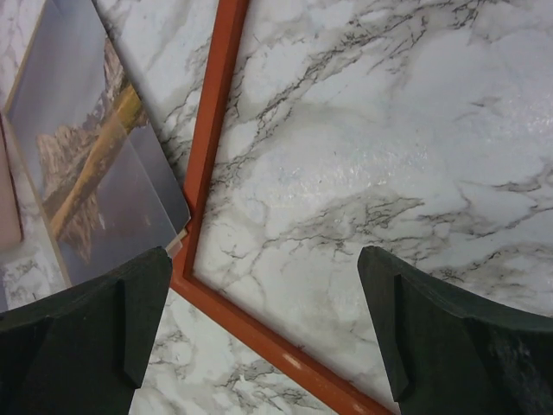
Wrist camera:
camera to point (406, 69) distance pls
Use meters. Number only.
0.216
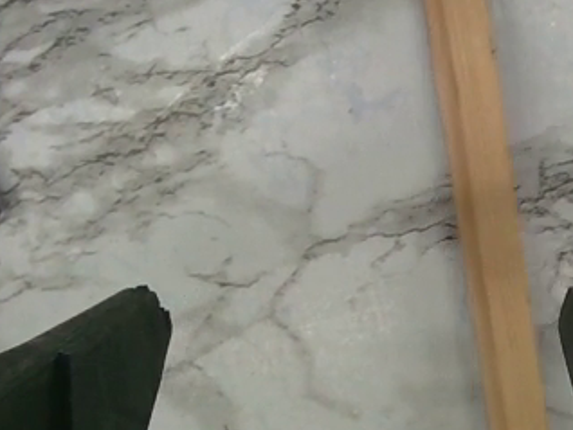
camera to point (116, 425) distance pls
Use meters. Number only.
0.128
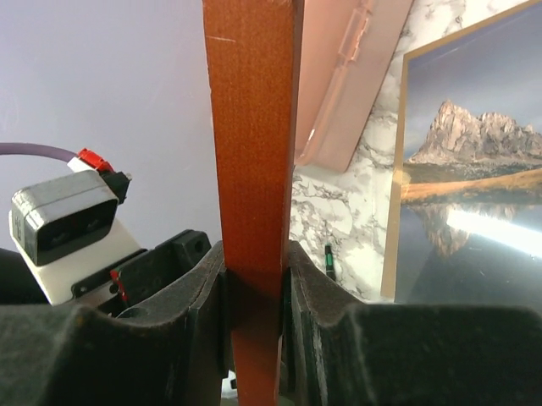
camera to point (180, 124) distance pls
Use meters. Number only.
0.637
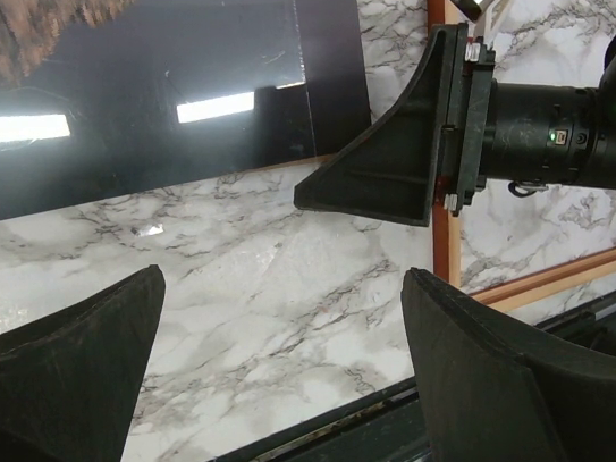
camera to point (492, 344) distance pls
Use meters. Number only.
0.084
